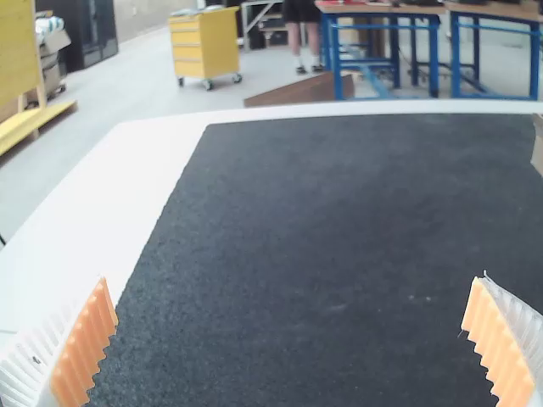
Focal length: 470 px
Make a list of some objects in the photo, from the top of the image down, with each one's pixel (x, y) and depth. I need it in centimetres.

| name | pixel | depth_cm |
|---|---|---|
| black cabinet | [90, 25] | 727.5 |
| cardboard box | [56, 41] | 606.8 |
| yellow tool cabinet | [204, 47] | 508.4 |
| cardboard box | [317, 88] | 341.4 |
| black mat | [323, 262] | 48.5 |

